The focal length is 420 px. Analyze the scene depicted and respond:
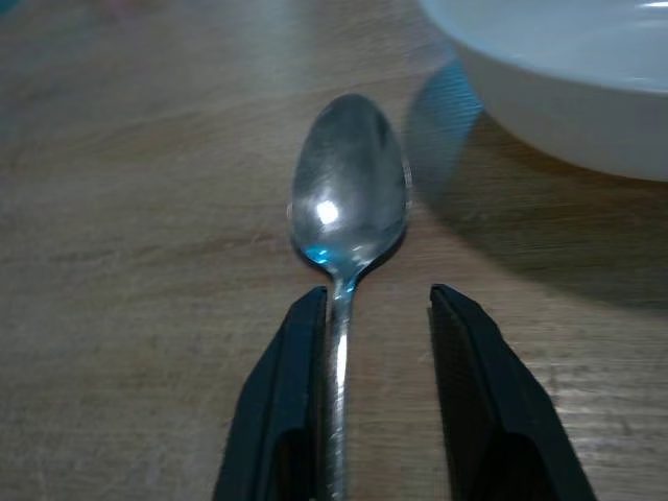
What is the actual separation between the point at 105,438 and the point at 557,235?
0.421 feet

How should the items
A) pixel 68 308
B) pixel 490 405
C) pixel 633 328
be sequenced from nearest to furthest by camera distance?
pixel 490 405 < pixel 633 328 < pixel 68 308

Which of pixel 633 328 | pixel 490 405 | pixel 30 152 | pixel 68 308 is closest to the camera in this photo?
pixel 490 405

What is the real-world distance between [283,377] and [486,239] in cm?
7.4

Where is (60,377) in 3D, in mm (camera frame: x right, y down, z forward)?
(-77, 37, 118)

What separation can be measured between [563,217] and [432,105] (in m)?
0.070

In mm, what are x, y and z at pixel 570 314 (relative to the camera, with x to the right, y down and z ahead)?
(57, 17, 102)

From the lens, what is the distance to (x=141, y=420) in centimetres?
10.5

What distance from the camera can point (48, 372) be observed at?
120 millimetres

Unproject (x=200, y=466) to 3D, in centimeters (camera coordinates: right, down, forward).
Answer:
(-3.0, 5.0, 9.6)

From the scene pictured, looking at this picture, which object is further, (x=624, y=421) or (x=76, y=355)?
(x=76, y=355)

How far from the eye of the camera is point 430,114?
0.161 metres

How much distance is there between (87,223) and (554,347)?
163 mm

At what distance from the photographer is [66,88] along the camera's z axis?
25.9cm

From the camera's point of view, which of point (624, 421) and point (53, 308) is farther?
point (53, 308)

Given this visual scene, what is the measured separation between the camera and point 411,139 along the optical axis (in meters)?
0.154

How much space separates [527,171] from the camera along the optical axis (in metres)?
0.130

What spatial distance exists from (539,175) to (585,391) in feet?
0.213

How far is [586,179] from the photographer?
0.404ft

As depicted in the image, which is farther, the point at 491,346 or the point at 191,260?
the point at 191,260

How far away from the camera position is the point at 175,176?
6.69 inches

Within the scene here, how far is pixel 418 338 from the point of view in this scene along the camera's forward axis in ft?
0.344

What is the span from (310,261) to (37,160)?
0.166 m
